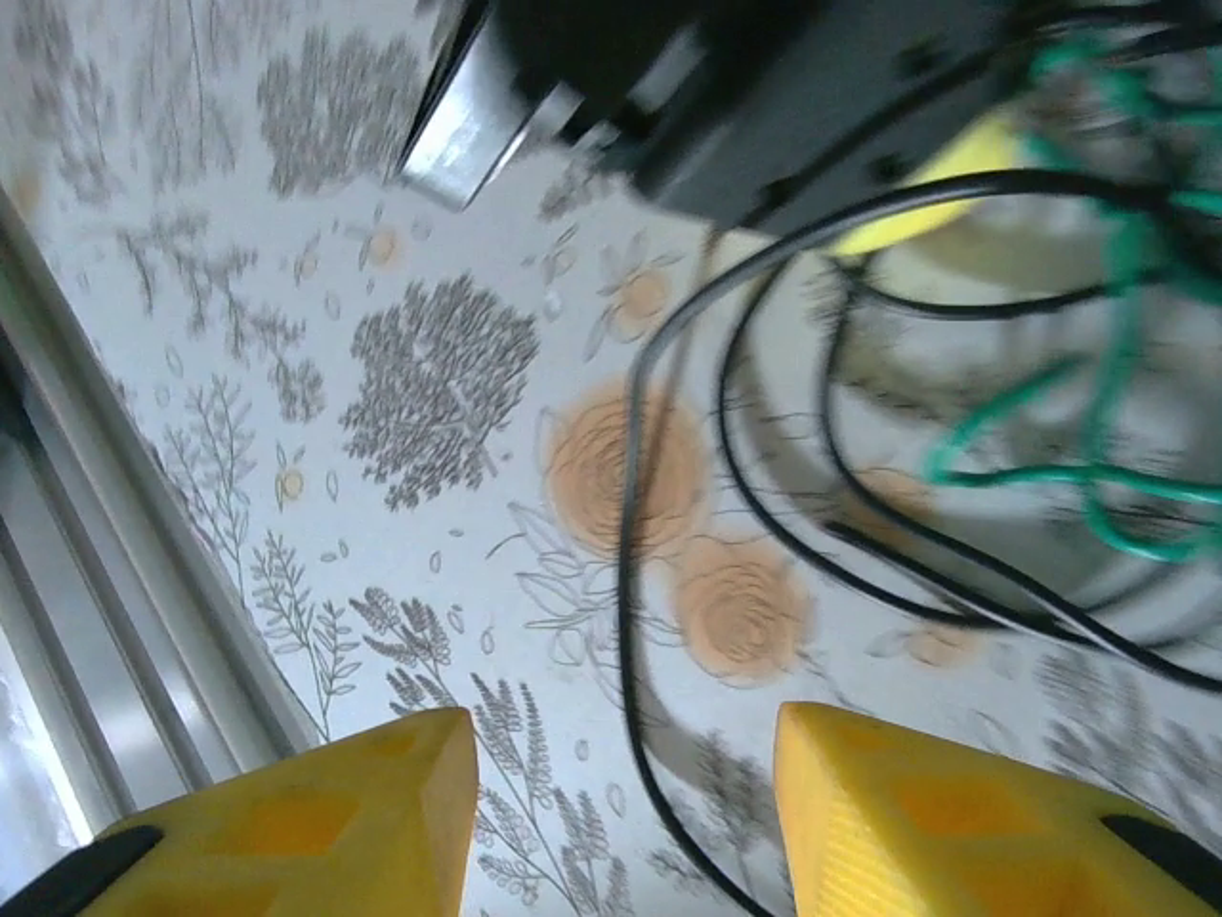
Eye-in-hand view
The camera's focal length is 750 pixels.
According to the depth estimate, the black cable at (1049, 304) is 15 cm from the camera.
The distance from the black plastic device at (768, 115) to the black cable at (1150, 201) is 9 cm.
